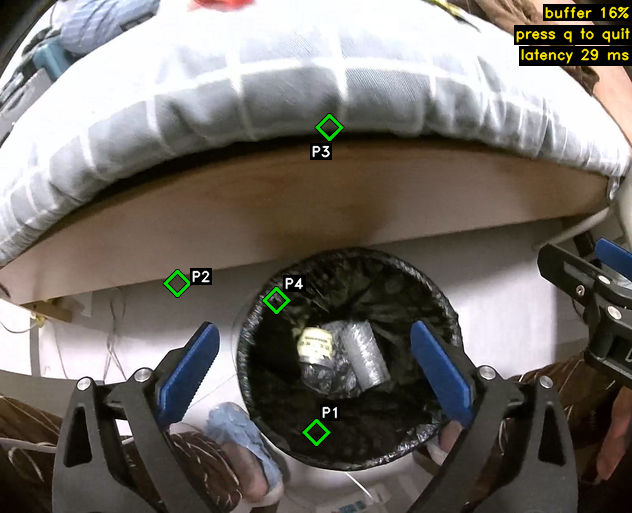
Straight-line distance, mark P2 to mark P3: 564 mm.
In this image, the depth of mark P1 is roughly 271 mm.
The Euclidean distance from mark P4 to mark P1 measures 195 mm.
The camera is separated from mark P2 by 539 mm.
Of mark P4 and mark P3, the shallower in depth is mark P3.
